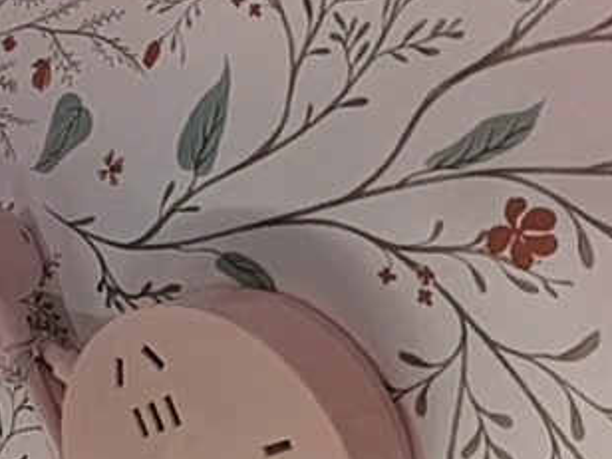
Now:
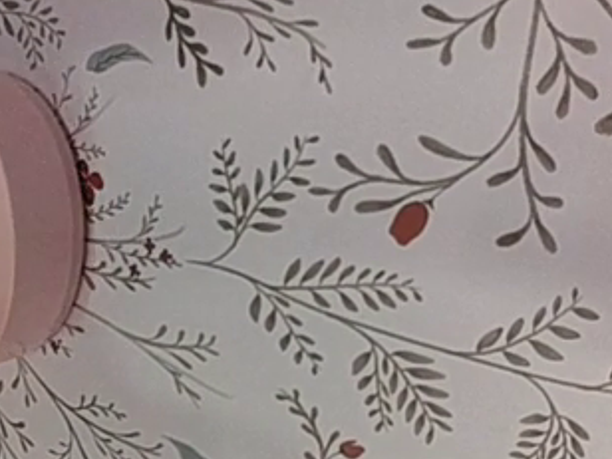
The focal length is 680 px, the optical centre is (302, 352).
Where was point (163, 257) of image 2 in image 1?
out of view
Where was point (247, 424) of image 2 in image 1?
out of view
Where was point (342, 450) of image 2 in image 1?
out of view
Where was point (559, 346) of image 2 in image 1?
out of view
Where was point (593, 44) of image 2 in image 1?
[510, 420]
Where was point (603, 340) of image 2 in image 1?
out of view
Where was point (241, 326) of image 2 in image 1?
out of view
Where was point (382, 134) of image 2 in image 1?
out of view
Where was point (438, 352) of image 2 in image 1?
out of view
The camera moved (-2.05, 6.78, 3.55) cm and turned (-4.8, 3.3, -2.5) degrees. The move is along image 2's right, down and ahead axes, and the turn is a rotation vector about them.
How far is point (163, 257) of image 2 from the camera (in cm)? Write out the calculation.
Match in image 1: out of view, so can't triangulate
Depth by eye ~ 18.7 cm
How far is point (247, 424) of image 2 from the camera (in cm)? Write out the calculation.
Match in image 1: out of view, so can't triangulate
Depth by eye ~ 18.9 cm
